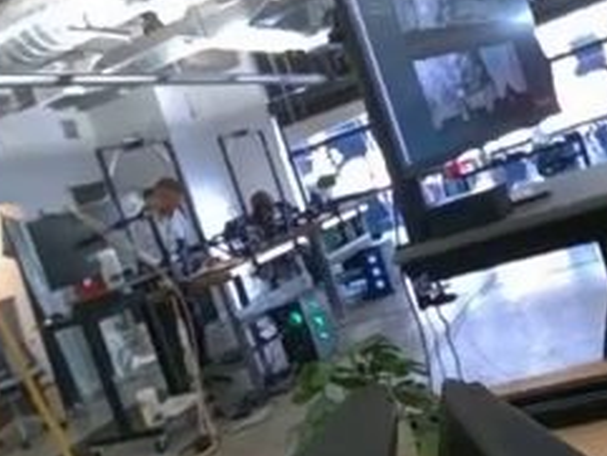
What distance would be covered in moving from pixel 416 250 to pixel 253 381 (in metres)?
3.632

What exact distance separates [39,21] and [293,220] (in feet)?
6.364

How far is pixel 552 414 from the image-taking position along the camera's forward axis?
74.3 cm

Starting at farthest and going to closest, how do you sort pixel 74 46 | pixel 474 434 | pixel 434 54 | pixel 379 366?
pixel 74 46
pixel 434 54
pixel 379 366
pixel 474 434

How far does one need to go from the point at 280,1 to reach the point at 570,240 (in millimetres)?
4545

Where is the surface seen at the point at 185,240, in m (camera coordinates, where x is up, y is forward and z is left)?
(-0.085, 5.319, 0.762)

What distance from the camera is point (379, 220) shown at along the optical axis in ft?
17.470

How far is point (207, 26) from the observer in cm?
552.6

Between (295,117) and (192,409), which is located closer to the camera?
(192,409)

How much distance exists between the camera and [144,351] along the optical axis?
15.913 ft

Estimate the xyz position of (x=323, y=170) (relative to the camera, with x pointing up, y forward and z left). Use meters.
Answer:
(0.372, 5.326, -0.135)

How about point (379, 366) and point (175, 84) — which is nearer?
point (379, 366)

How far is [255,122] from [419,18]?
4.261m

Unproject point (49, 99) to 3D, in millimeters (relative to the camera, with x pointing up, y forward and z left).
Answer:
(863, 5592, 1712)

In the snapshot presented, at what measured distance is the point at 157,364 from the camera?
479.7 centimetres

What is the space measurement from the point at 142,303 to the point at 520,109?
11.478ft

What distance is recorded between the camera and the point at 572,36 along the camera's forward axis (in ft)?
15.998

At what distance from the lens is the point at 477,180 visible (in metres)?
1.397

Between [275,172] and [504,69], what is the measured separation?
12.859 ft

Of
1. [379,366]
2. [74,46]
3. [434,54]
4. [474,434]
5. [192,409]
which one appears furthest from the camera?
[74,46]

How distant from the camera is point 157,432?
4533 millimetres

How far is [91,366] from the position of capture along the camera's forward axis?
488.5cm
